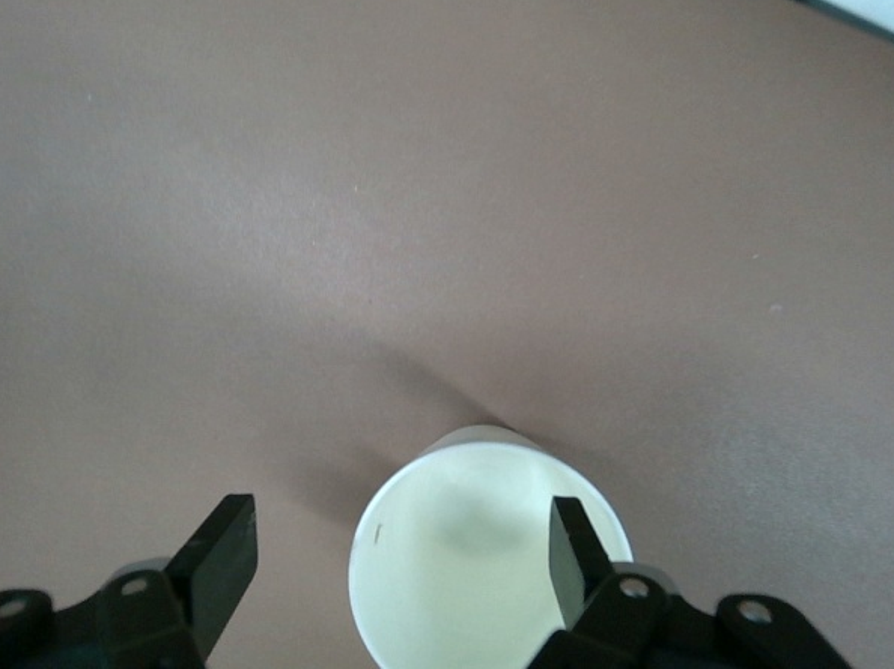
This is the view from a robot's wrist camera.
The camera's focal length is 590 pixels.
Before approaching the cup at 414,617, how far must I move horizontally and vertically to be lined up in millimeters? Right by 3 mm, down by 32 mm.
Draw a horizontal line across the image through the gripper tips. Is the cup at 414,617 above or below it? Below.
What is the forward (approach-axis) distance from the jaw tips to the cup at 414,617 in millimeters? About 11 mm.
